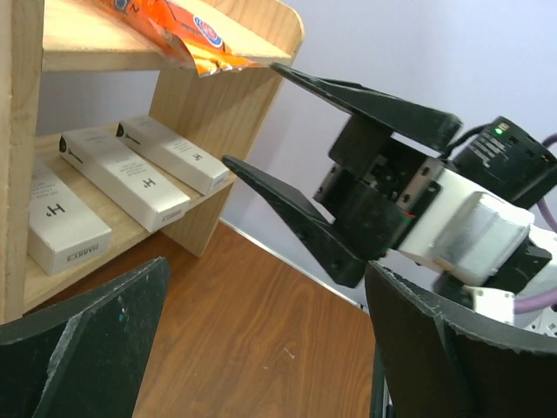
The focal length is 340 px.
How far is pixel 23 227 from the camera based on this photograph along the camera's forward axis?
8.87 inches

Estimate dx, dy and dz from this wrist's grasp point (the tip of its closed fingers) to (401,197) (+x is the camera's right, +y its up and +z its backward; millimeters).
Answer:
(84, 34, -70)

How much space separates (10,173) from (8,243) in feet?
0.188

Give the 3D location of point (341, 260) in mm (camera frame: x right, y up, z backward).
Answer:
(36, -31, -215)

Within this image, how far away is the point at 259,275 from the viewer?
2.437ft

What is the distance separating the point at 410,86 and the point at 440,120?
1.636 ft

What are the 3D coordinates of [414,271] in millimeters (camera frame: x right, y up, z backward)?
(306, -139, -792)

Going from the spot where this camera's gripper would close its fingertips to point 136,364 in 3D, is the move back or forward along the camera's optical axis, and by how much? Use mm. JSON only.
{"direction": "back", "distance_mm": 33}

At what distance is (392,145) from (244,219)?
66.8cm

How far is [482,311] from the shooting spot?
0.531 feet

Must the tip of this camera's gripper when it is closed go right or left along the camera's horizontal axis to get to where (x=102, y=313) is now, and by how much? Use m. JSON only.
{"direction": "left", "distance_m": 0.042}

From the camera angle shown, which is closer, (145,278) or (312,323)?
(145,278)

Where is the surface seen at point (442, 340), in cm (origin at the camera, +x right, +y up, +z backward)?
(3.7, -3.0, -7.8)

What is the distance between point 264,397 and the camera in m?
0.535

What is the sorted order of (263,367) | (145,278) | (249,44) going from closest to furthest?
(145,278) → (249,44) → (263,367)

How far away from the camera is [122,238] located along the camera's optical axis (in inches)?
14.62

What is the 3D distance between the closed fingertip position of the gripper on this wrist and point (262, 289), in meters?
0.585

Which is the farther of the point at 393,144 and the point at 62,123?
the point at 62,123

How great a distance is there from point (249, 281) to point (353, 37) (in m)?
0.520

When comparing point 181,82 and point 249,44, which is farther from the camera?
point 181,82

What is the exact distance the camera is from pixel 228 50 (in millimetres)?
250

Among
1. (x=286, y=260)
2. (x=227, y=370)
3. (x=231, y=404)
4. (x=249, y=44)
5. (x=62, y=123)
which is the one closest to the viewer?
(x=249, y=44)

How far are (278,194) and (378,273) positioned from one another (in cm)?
11.6

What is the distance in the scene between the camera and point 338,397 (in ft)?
1.958

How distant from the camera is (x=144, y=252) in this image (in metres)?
0.646

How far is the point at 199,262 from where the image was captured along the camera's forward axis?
69.2cm

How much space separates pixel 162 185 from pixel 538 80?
0.622 metres
